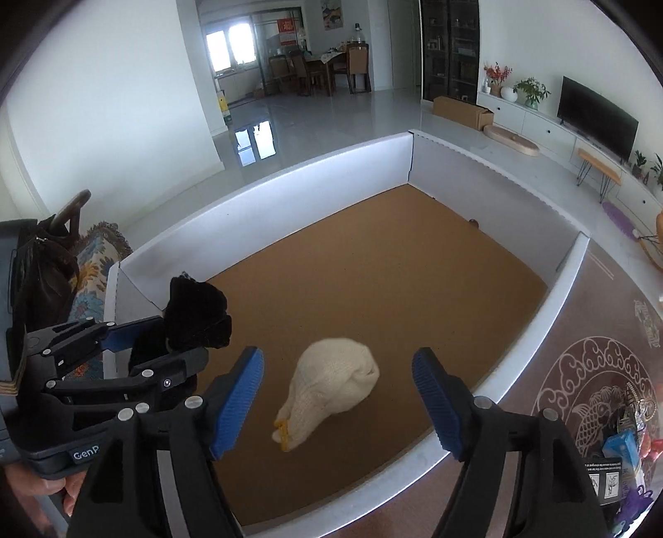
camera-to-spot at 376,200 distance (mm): 376
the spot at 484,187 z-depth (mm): 292
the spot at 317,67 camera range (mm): 2969
